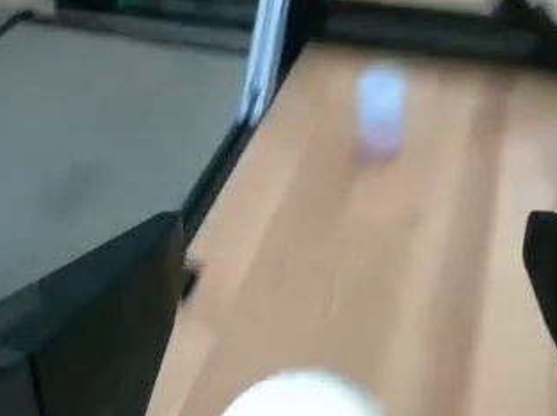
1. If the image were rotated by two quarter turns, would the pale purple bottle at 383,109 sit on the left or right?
left
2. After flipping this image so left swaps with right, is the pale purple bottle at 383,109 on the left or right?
left
